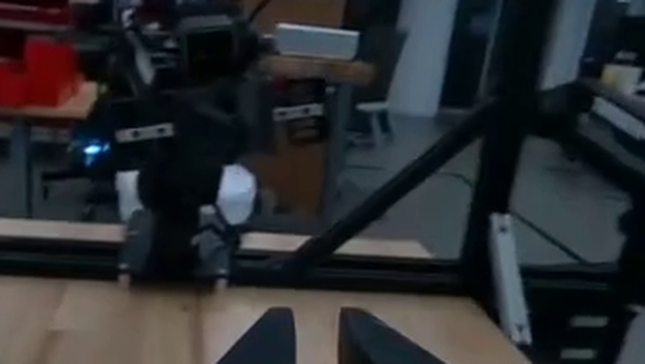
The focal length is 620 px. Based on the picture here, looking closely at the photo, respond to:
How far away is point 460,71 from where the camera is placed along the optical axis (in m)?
4.883

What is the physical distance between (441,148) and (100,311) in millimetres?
411

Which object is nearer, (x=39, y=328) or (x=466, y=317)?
(x=39, y=328)

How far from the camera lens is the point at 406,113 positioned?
4.771 metres

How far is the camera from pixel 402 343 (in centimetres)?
9.0

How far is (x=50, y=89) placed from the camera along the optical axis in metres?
1.957

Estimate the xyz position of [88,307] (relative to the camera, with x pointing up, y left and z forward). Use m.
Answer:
(-0.126, 0.235, 0.595)

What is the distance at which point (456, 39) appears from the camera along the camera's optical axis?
4.856 meters

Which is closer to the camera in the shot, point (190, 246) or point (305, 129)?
point (305, 129)

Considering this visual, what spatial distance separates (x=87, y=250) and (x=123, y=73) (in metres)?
0.271

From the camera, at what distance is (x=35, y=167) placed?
281.9 centimetres

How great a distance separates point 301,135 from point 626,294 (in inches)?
19.81

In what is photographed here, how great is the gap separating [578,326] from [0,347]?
2.174 ft

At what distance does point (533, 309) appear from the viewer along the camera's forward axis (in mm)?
769

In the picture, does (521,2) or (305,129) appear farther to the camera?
(521,2)

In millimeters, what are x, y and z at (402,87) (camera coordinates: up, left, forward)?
(706, -591, 4844)

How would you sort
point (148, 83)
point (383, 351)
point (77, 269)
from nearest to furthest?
point (383, 351), point (148, 83), point (77, 269)

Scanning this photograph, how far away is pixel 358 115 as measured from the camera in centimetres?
341.5

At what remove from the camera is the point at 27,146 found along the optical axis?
270.9cm

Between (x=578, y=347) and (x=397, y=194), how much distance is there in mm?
315

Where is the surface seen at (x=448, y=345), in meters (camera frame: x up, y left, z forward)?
(-0.168, -0.127, 0.635)

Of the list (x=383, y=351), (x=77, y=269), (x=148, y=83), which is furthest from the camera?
(x=77, y=269)

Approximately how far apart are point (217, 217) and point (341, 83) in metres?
1.667
